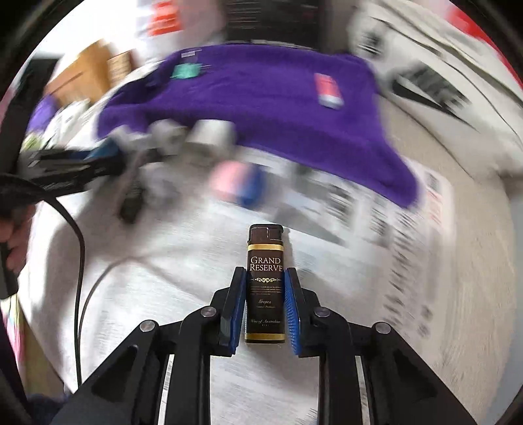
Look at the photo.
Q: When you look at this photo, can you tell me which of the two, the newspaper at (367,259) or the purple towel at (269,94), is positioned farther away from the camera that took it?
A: the purple towel
